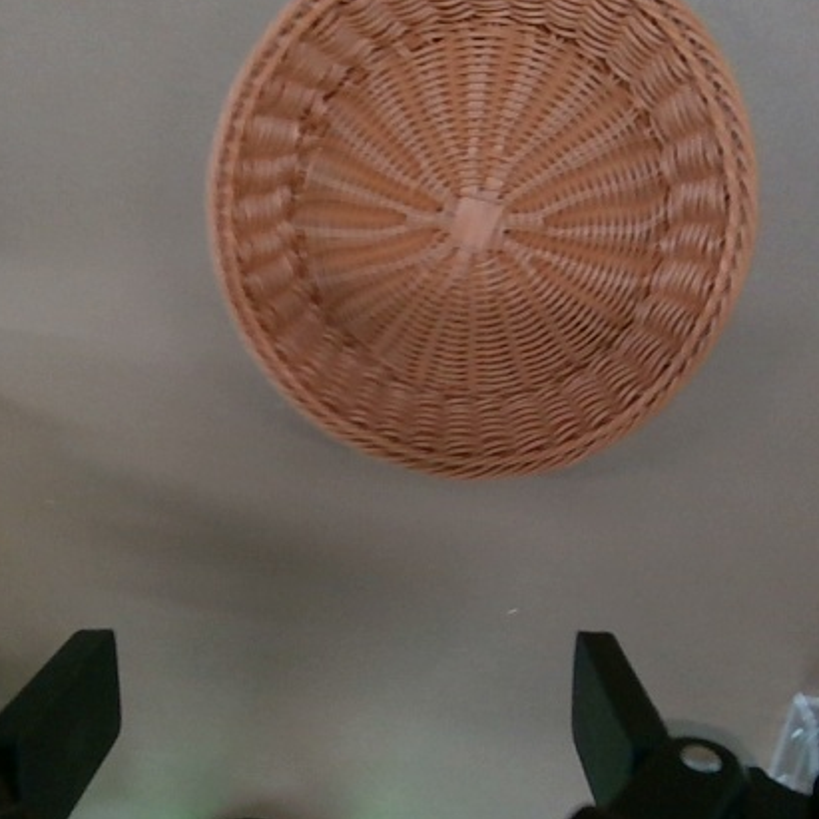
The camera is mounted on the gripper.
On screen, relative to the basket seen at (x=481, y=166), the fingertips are lower.
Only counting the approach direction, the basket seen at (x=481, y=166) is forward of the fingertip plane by 31.2cm.
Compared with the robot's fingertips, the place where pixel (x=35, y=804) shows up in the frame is lower.
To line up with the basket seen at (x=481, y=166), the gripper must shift right.
